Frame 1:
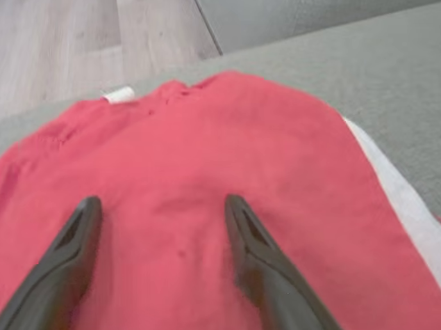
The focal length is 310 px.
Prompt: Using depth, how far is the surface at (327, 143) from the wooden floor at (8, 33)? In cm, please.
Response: Around 144.9 centimeters.

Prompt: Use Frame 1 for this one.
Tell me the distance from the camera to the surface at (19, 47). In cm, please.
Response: Around 108.0 centimeters.

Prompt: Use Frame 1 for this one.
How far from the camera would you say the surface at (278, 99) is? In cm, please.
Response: Around 16.1 centimeters.

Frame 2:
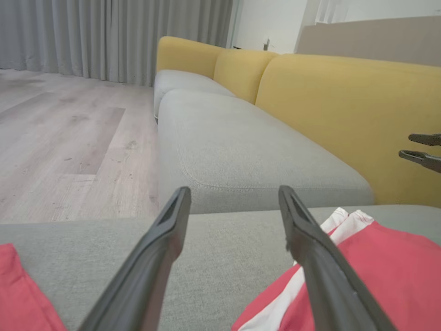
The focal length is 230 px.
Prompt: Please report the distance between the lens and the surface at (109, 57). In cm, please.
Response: Around 297.0 centimeters.

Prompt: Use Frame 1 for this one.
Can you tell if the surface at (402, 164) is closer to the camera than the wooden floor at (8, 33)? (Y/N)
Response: Y.

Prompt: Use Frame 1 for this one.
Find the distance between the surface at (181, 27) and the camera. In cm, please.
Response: Around 105.3 centimeters.

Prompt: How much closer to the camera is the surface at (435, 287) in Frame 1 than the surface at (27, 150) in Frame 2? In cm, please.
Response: 96.5 centimeters.

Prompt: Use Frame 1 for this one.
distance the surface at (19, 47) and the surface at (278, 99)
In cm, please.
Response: Around 127.5 centimeters.

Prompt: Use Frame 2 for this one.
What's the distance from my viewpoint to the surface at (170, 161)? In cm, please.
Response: Around 58.0 centimeters.

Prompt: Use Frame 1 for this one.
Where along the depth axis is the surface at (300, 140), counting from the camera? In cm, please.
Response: Around 15.1 centimeters.

